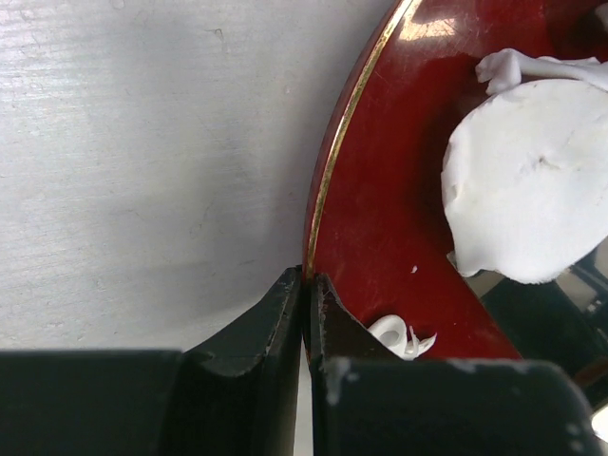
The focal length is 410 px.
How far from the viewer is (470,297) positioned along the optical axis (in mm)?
191

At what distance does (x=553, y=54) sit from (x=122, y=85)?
15.9 cm

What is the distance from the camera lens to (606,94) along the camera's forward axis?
11.8cm

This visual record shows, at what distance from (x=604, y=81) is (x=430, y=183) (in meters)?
0.06

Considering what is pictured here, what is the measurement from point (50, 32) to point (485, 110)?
0.13 meters

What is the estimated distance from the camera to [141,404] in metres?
0.03

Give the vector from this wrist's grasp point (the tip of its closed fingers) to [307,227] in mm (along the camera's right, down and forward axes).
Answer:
(0, -19, -21)

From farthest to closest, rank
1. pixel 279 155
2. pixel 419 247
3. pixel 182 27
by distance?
1. pixel 419 247
2. pixel 279 155
3. pixel 182 27

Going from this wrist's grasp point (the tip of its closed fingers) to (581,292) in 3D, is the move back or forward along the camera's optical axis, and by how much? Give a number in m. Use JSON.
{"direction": "forward", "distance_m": 0.035}

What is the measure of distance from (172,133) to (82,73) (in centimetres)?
2.9

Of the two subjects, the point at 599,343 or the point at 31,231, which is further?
the point at 599,343

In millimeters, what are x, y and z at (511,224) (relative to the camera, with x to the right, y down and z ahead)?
(67, -1, 128)

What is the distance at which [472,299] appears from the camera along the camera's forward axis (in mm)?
191

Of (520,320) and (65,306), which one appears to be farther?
(520,320)

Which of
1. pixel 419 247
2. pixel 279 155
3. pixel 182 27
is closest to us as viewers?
pixel 182 27

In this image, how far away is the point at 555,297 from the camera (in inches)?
7.20

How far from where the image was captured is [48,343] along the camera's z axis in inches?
5.62

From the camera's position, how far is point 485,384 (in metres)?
0.03

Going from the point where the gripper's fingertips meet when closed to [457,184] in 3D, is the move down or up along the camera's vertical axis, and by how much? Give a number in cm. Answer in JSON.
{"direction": "up", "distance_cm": 3.3}

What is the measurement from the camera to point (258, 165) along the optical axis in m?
0.14

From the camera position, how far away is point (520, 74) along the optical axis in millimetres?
130

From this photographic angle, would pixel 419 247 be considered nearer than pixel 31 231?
No

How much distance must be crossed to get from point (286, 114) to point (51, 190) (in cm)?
7.7

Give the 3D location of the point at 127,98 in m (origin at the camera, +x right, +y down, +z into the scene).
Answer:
(-0.052, -0.039, 0.125)

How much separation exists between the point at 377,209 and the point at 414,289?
45 mm

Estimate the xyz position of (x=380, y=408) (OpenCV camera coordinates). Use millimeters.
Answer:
(6, 14, 30)

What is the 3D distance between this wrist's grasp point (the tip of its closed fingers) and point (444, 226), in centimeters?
6.5
